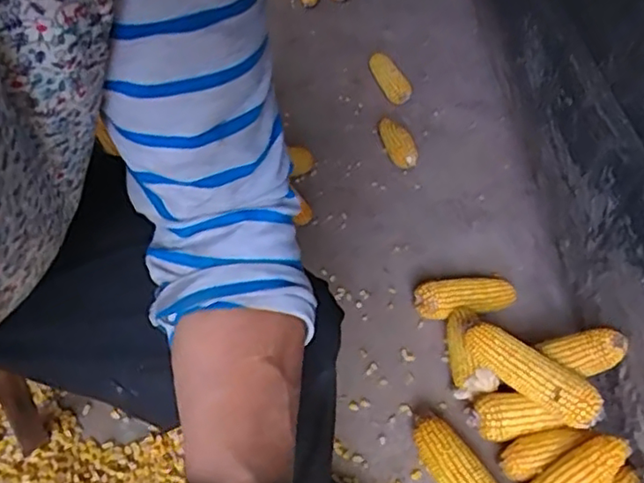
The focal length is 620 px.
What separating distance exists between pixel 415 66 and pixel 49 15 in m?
1.40

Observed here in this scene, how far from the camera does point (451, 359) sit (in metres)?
0.88

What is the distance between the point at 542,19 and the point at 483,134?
0.902 feet

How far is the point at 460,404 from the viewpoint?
87.3 centimetres

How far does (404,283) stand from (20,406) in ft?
1.91

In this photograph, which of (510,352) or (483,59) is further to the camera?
(483,59)

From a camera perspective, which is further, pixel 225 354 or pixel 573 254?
pixel 573 254

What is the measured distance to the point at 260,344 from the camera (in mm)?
295

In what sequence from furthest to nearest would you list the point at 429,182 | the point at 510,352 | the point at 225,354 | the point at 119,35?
the point at 429,182
the point at 510,352
the point at 225,354
the point at 119,35

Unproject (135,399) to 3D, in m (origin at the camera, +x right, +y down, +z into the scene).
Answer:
(-0.123, 0.104, 0.408)

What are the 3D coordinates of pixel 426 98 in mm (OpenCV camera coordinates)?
(251, -343, 1479)

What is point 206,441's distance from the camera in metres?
0.28

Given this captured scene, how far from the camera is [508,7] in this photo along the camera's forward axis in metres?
1.42

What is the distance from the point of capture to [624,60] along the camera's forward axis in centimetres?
87.6

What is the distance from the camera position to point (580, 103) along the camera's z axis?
100.6 cm

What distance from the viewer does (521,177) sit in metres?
1.22

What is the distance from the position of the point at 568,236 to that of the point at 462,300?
0.790ft

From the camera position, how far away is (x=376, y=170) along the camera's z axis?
1.25 metres

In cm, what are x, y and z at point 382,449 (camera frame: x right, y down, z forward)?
(7.9, 27.0, 79.9)

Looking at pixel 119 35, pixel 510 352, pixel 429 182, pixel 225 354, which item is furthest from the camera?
pixel 429 182

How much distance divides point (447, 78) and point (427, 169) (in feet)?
1.41

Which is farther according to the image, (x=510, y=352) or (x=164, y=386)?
(x=510, y=352)

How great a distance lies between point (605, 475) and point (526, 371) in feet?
0.48
